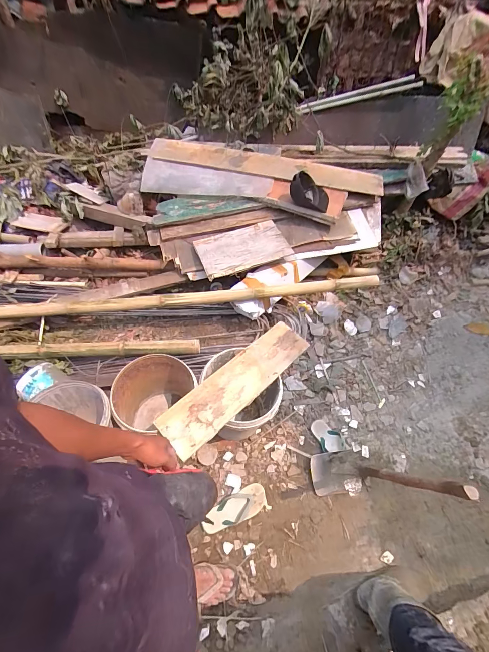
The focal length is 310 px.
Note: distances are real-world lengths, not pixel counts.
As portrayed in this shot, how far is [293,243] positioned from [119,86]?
1.619 m

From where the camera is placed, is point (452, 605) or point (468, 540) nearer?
point (452, 605)

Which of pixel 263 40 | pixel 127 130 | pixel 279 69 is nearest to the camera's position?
pixel 279 69

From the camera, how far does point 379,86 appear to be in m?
1.734

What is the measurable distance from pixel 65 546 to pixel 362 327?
1720 mm

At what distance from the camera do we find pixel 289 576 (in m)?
1.109

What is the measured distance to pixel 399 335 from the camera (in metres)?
1.746

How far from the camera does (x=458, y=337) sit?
173.8 centimetres

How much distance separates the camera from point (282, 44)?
1.334 m

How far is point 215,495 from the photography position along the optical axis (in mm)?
800

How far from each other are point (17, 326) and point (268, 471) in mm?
1414

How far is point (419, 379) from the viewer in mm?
1601

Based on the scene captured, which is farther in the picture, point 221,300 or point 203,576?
point 221,300

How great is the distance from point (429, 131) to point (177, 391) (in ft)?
6.336

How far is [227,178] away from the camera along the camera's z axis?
6.090ft

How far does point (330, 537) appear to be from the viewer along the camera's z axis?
3.895 feet

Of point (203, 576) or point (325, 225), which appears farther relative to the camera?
point (325, 225)

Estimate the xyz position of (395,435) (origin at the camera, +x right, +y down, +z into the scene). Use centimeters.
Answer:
(70.4, 51.2, 144.4)

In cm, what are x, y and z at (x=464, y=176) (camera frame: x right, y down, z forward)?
(130.5, -88.6, 183.0)

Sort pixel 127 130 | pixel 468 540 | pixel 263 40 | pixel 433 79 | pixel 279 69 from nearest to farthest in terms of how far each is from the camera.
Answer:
pixel 468 540 → pixel 279 69 → pixel 263 40 → pixel 433 79 → pixel 127 130

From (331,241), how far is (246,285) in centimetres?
54.7

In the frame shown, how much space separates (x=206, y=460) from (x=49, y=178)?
1.950m

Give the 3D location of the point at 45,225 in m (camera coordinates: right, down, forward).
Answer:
(-1.189, -0.604, 1.849)
